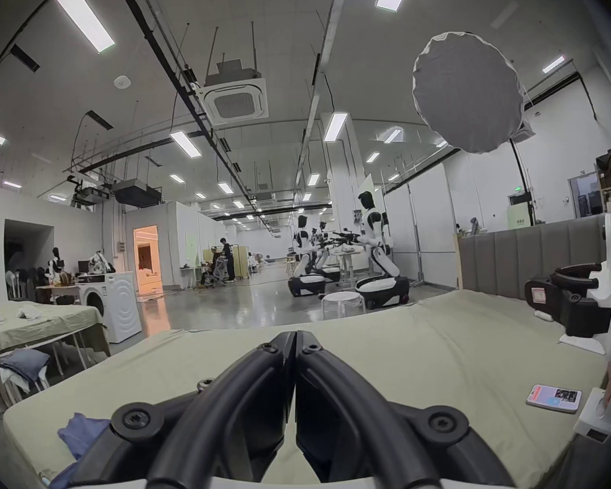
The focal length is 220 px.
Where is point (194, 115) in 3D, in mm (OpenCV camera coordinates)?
(-2081, -2458, 3263)

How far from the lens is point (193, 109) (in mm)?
3113

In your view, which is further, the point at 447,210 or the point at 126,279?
the point at 447,210

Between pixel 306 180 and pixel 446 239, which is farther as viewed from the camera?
pixel 306 180

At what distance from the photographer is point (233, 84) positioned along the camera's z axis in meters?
2.38

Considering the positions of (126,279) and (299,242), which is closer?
(126,279)

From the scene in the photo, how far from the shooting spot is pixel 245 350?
827 millimetres

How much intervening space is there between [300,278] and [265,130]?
5484 millimetres

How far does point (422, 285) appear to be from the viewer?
3344 millimetres

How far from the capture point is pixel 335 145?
652.6cm

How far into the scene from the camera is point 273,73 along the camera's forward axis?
4241 mm

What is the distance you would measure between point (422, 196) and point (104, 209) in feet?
30.33

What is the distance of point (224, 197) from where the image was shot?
8.30m

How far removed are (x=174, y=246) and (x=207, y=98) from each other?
5504 millimetres

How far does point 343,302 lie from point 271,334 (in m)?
0.79

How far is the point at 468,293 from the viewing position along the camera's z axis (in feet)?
3.48

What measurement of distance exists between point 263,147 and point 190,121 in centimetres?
319.3

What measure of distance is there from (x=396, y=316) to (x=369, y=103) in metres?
7.08

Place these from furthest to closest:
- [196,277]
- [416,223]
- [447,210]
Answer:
[196,277] > [416,223] > [447,210]

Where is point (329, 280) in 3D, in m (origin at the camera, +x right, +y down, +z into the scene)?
(0.583, 0.866, 5.174)

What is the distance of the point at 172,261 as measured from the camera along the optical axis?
647.2cm

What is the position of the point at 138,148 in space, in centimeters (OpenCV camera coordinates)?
(-391.8, -226.8, 373.7)

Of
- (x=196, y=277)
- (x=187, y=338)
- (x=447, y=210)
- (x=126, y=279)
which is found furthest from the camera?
(x=196, y=277)
